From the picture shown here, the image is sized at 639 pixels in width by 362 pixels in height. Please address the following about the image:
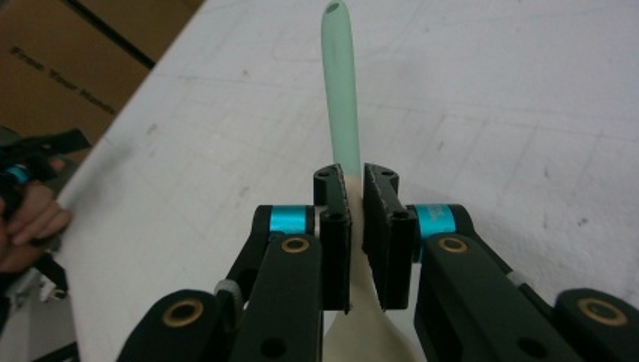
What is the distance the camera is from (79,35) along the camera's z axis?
1560 millimetres

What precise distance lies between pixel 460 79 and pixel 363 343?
0.422 feet

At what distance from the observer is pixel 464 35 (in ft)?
0.552

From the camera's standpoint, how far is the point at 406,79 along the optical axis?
178mm

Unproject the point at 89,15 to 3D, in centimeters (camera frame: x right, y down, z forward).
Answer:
(-111.1, -79.2, 156.7)

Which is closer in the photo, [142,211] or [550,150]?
[550,150]

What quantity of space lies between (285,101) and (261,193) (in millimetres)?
77

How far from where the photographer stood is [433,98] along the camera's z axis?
16.1cm

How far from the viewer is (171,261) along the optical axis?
22.6 centimetres

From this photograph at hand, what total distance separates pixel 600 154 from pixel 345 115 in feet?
0.279

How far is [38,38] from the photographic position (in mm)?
1482

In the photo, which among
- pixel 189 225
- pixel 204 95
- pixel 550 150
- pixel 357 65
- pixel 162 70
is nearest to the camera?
pixel 550 150

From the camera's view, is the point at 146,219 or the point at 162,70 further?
the point at 162,70

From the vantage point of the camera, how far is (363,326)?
0.086 meters

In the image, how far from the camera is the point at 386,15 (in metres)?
0.219

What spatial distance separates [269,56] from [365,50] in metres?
0.115

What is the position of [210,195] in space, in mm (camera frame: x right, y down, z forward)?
(-80, 11, 238)
